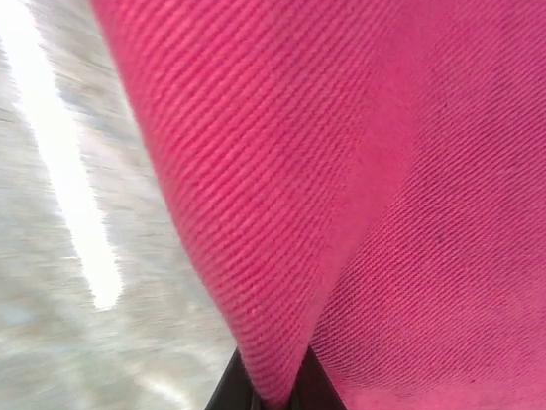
Query: How far away does the spot at x=522, y=234 sit from the point where this was shot? Round it.
Result: 11 centimetres.
Query: How far away does the spot at x=475, y=60 sit from the point where this was shot? Round it.
Result: 10 centimetres.
Query: How far away does the spot at x=54, y=131 sit from the point where this was shot? Round it.
Result: 10 centimetres.
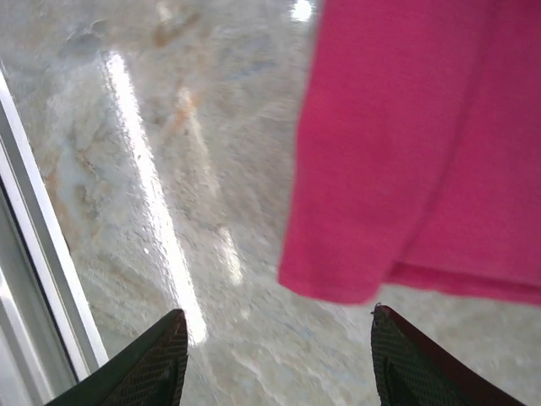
Query: How far away does the spot at x=409, y=392 sit from the point where this was shot? Round it.
Result: 7 centimetres.
Query: How far away does the spot at x=211, y=356 sit from the point where this was shot? Round it.
Result: 22 centimetres.
Query: How far away does the spot at x=401, y=381 sit from the point where this was shot? Round it.
Result: 7 centimetres.
